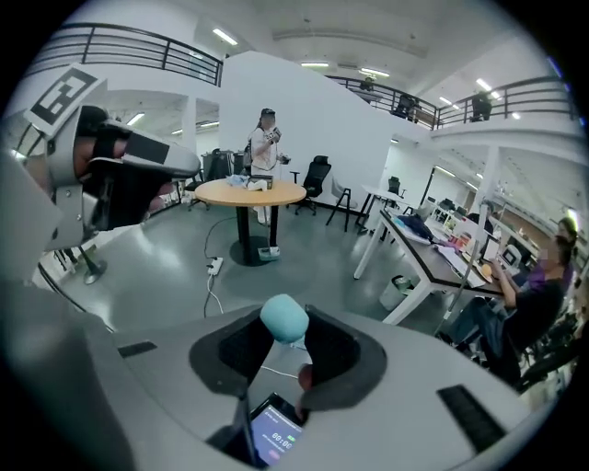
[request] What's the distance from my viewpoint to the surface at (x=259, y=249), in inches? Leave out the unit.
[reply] 58.5
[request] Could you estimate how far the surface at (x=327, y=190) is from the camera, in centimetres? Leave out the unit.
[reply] 280.8
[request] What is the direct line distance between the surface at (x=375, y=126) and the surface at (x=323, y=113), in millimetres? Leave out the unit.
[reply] 1022
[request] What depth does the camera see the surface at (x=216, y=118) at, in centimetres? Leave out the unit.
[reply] 397.6
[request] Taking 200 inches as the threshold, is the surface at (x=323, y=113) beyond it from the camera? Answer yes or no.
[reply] no
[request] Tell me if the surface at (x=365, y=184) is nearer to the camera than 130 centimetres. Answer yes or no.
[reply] no
